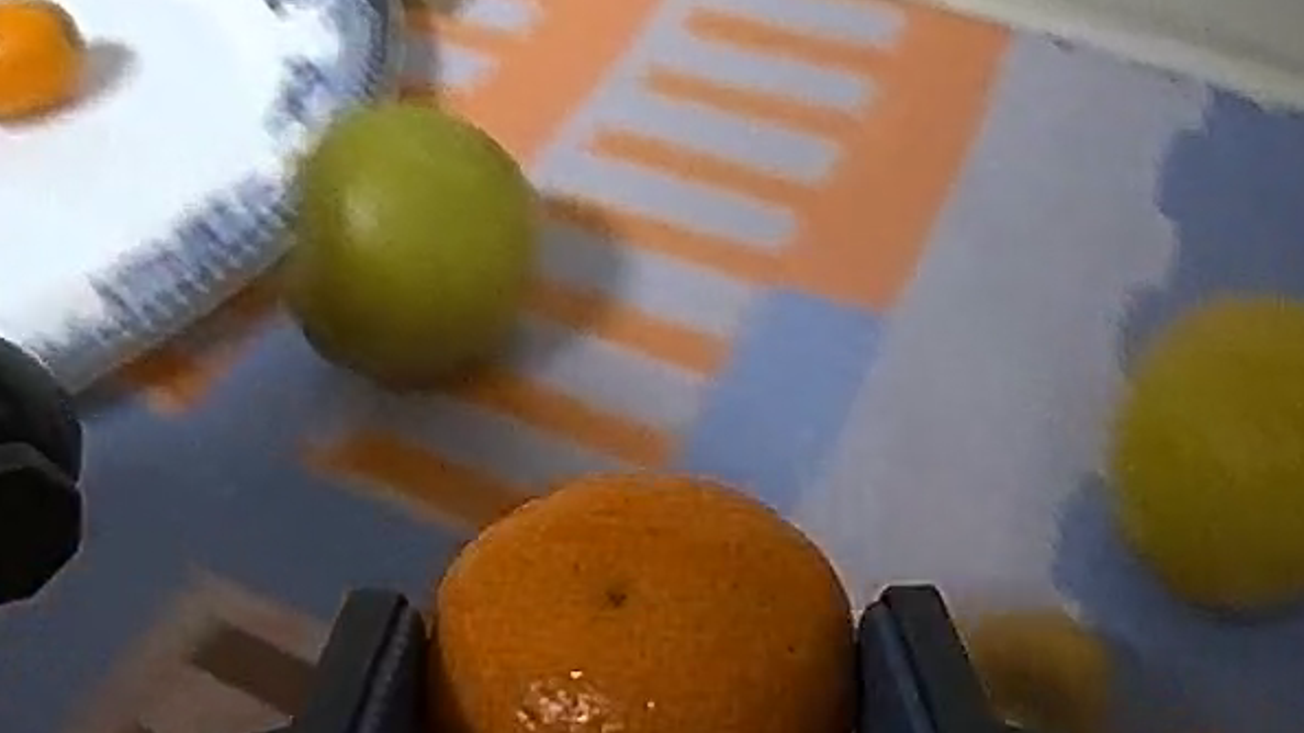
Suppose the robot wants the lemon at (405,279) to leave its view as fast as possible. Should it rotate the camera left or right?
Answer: right
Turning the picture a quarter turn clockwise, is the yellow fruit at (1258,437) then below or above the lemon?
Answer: below
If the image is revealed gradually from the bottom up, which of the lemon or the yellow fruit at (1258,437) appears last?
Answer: the lemon
